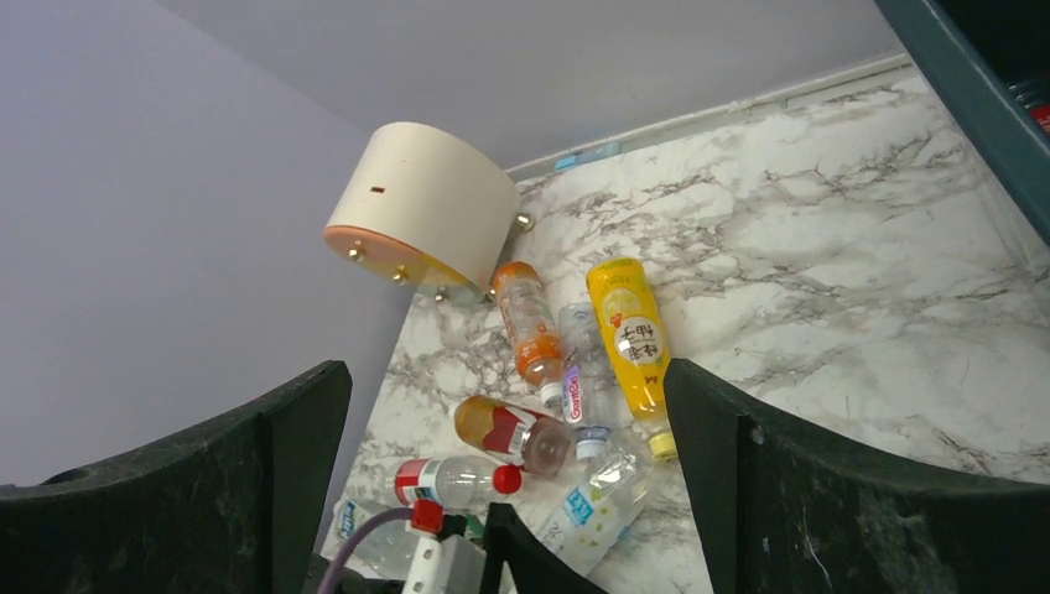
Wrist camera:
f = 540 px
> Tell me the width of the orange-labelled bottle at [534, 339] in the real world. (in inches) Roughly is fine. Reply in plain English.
Looks like 2 inches.
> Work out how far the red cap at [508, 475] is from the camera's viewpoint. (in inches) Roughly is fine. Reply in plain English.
I'd say 24 inches.
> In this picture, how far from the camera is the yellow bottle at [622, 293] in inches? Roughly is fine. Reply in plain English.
Depth: 22 inches.
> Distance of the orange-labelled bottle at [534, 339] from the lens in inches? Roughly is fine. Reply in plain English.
25 inches from the camera.
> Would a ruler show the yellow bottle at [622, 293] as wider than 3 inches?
Nope.
